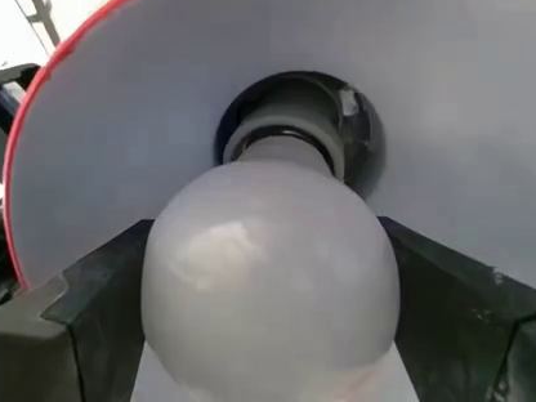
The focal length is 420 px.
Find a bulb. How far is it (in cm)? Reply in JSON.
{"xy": [272, 286], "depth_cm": 7.6}
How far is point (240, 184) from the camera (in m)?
0.084
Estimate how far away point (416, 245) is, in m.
0.086
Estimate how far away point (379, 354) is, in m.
0.079
